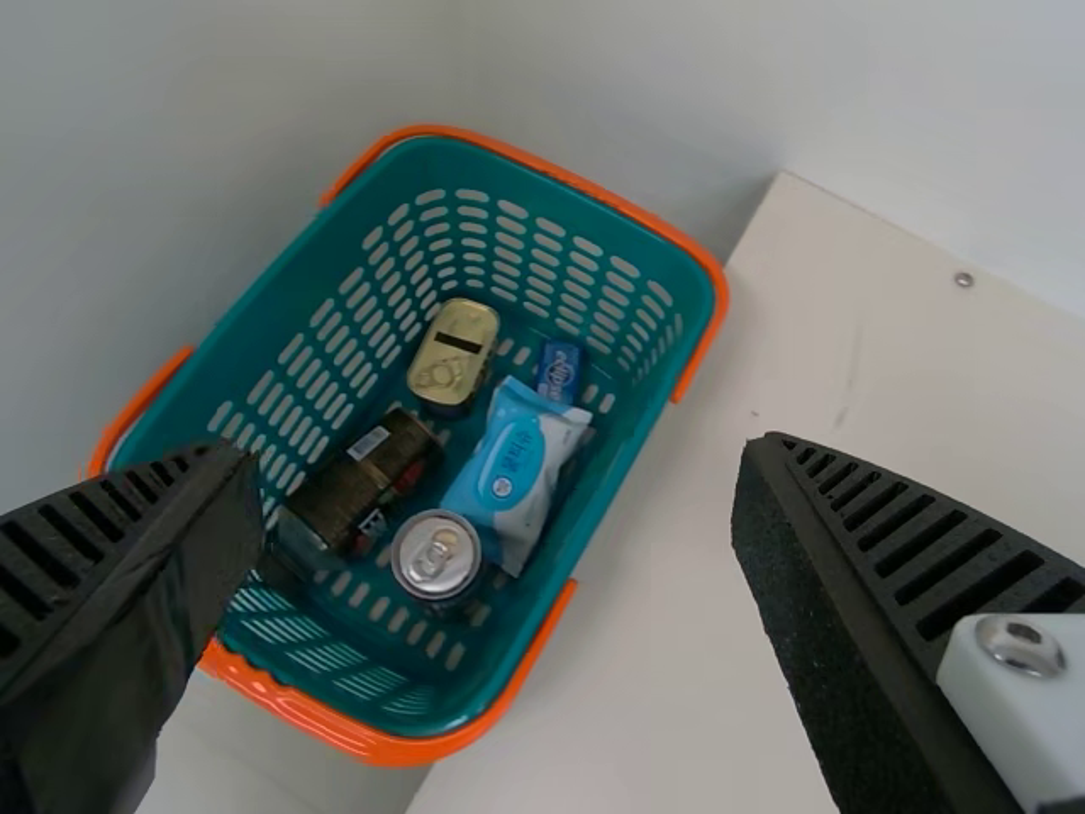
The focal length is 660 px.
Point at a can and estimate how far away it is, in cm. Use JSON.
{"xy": [434, 546], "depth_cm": 40.3}
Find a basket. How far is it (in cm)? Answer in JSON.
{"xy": [446, 212], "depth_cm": 53.9}
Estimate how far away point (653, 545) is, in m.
0.43
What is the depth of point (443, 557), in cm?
40.0
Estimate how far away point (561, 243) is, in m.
0.53
